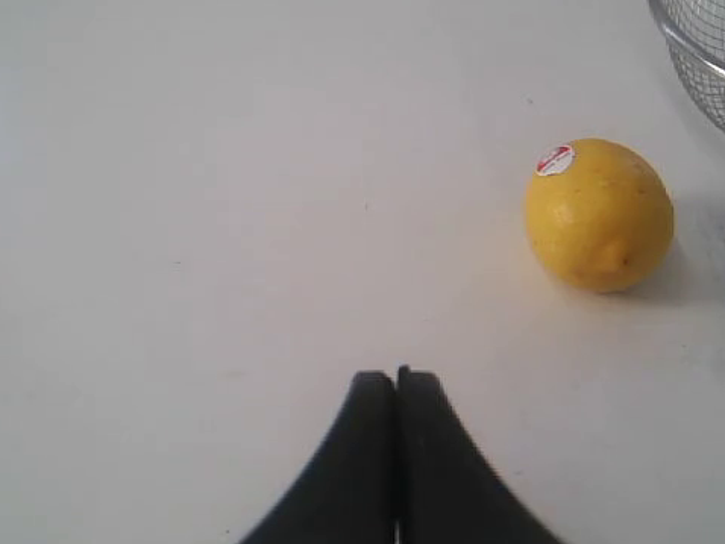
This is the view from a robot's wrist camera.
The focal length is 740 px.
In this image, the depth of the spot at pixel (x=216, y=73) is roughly 43 cm.
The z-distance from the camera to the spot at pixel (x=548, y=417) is 26 cm.
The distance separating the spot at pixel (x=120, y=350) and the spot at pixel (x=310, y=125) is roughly 16 cm.
